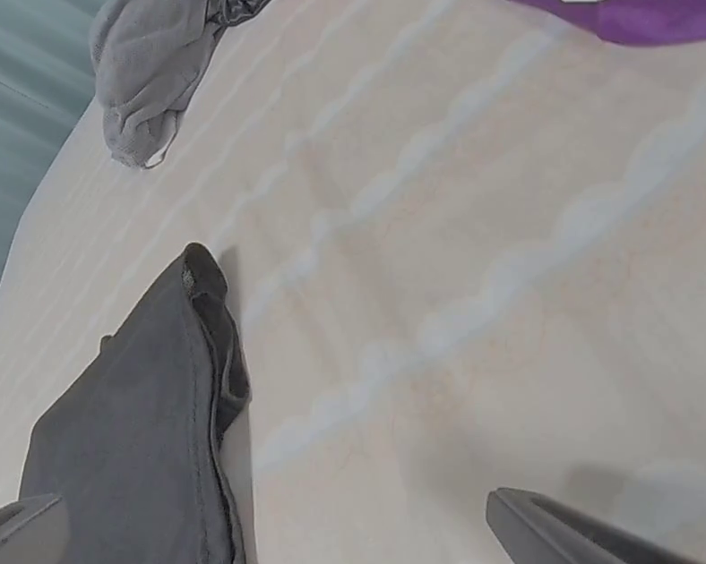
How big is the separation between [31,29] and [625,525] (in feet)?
6.143

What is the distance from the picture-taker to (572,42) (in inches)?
6.43

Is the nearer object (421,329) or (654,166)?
(654,166)

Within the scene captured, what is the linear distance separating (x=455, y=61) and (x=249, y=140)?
6.41 inches

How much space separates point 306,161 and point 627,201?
166 millimetres

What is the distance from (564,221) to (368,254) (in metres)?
0.079

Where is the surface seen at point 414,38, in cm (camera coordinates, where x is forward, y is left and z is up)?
(23.0, -3.6, 12.7)

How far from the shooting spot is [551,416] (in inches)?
4.84

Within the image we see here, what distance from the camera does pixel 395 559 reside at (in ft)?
0.436

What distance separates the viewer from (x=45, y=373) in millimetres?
461

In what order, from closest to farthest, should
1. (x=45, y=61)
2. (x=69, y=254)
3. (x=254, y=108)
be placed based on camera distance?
(x=254, y=108) < (x=69, y=254) < (x=45, y=61)

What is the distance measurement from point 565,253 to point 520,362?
0.035 meters

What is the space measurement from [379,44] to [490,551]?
0.246 meters

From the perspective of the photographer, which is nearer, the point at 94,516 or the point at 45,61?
the point at 94,516

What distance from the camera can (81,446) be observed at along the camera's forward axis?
28.1cm

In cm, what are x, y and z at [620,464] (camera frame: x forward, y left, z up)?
(10.6, -6.8, -4.4)

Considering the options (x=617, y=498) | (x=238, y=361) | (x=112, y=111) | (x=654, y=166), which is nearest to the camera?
(x=617, y=498)

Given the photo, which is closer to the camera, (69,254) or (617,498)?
(617,498)

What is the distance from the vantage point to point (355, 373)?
0.570 feet

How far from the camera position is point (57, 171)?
1.133 metres

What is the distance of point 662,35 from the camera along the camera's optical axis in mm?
135

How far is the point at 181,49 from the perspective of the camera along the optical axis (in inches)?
17.84

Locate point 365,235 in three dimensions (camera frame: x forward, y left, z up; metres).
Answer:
(0.199, -0.006, 0.019)
